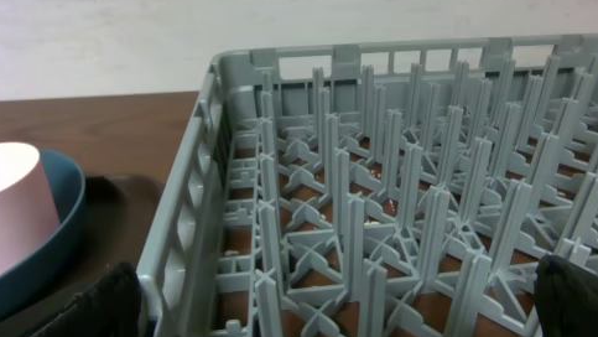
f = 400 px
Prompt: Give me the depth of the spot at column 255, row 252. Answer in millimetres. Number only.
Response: 309

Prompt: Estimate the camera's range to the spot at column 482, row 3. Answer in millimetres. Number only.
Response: 531

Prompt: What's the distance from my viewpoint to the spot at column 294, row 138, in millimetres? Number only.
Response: 452

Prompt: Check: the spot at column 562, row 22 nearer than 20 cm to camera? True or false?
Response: False.

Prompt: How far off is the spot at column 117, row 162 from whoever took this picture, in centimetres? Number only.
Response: 45.1

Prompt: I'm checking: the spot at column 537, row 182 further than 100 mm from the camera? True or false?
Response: True.

